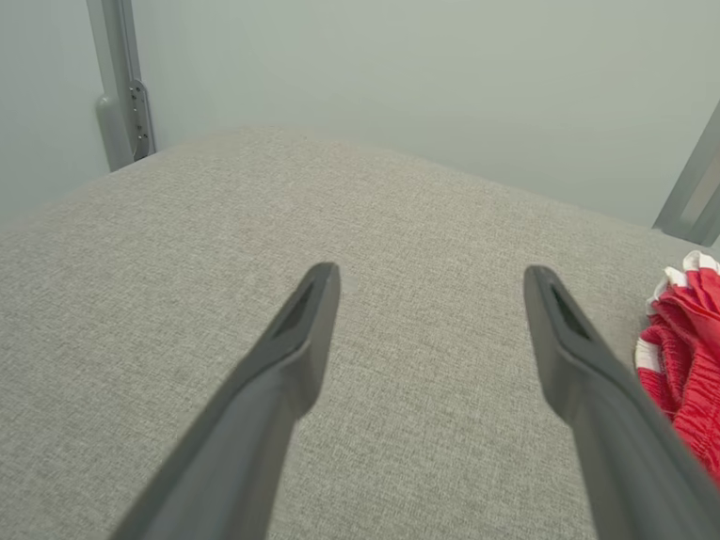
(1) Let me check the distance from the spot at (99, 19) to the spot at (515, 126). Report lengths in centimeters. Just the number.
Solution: 67.2
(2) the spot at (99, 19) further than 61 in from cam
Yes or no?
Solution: no
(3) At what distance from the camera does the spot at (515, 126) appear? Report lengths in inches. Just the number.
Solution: 26.9
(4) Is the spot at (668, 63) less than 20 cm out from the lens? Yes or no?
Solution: no
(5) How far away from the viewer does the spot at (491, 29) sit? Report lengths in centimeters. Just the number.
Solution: 62.4
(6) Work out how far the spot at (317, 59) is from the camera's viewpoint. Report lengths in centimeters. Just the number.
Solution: 75.4
